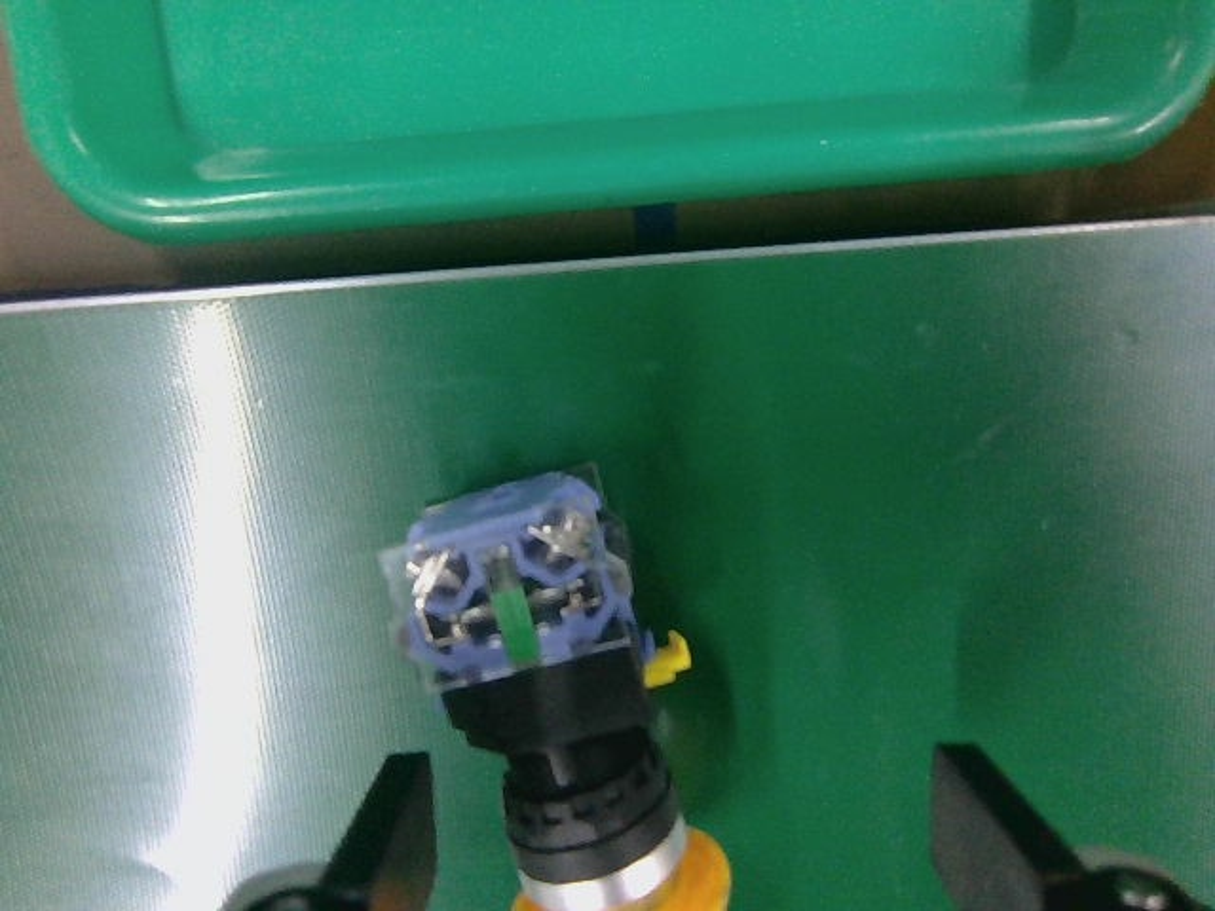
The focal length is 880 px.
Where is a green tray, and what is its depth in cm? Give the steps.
Pixel: (186, 118)
Endpoints: (27, 120), (1177, 120)
Size in pixels = 1177 − 27 = 1150 px
Real size ≈ 24.0 cm
Distance = focal length × real size ÷ size in pixels = 880 × 24.0 ÷ 1150 = 18.4 cm
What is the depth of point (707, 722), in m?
0.16
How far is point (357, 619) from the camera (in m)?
0.16
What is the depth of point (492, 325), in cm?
14.7
